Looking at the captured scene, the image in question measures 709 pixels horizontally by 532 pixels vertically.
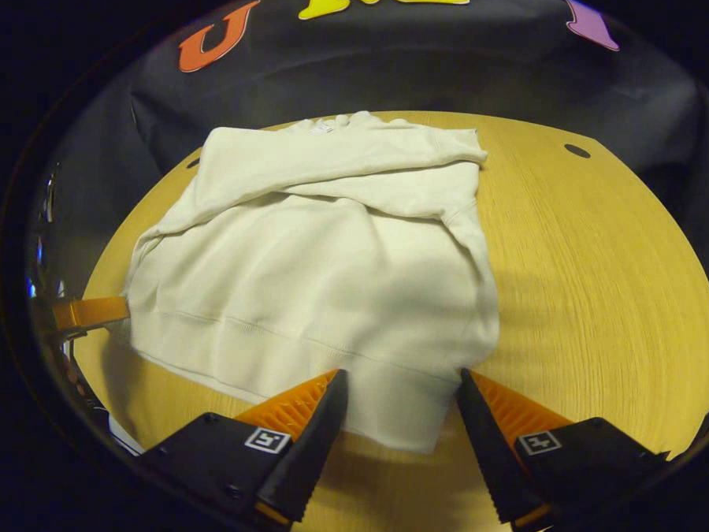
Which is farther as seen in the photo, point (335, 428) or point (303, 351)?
point (303, 351)

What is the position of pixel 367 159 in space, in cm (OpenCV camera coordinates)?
(1.1, -14.6, 28.1)

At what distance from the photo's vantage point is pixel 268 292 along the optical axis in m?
0.187

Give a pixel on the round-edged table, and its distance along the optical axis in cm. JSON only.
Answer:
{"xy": [607, 283], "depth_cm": 13.8}

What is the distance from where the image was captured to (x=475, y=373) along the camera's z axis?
124mm

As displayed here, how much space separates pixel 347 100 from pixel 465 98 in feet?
0.868

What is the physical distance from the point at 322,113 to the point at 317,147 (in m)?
0.268

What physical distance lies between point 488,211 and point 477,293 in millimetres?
112

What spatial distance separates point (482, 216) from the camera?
215 mm

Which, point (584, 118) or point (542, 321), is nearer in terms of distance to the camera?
point (542, 321)

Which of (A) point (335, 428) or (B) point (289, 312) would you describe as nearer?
(A) point (335, 428)

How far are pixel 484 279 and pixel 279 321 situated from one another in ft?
0.498

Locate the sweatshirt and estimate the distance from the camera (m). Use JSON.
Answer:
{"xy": [317, 276], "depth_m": 0.187}

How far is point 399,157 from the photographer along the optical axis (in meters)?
0.271

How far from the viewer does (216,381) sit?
0.157 metres

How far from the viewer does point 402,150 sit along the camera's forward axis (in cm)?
29.3

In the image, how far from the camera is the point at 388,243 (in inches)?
7.90

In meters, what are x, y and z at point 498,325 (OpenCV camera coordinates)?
(0.094, 0.045, 0.144)

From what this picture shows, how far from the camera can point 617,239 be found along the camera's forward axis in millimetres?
160
